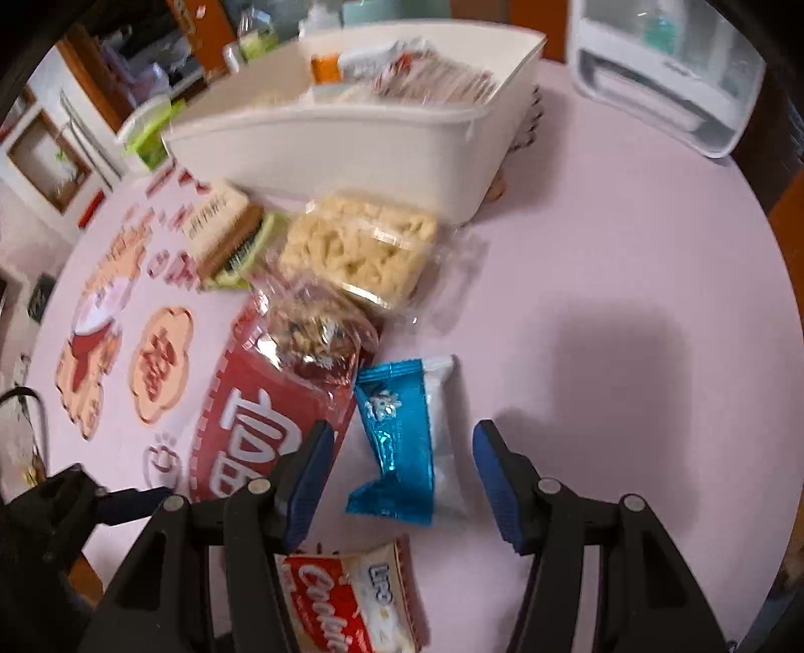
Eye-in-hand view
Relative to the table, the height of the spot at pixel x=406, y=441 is 0.02 m.
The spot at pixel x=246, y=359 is 0.00 m above the table.
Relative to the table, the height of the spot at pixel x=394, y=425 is 0.02 m.
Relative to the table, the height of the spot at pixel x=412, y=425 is 0.02 m.
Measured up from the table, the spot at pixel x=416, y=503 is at 0.02 m.
